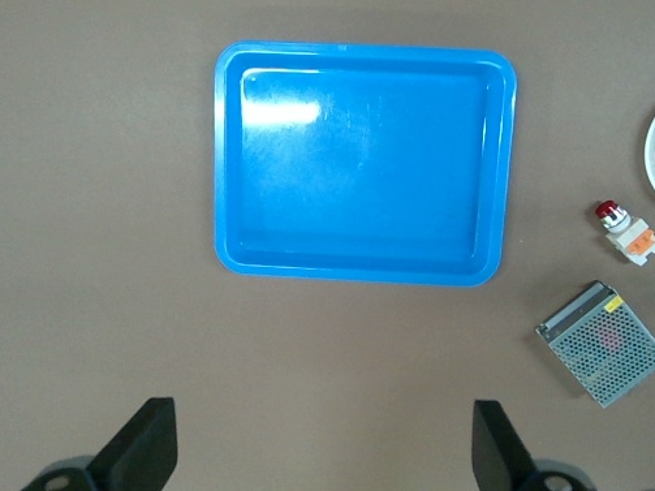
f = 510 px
Q1. How long would a straight line from the surface at (89, 323) to the blue tray seen at (362, 262) be? Answer in cm. Answer "can't see it" if you can't see it.
A1. It comes to 36 centimetres.

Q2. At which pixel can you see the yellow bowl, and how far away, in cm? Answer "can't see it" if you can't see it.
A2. can't see it

Q3. please estimate depth for the surface at (26, 151)
Answer in cm.
A3. 63 centimetres.

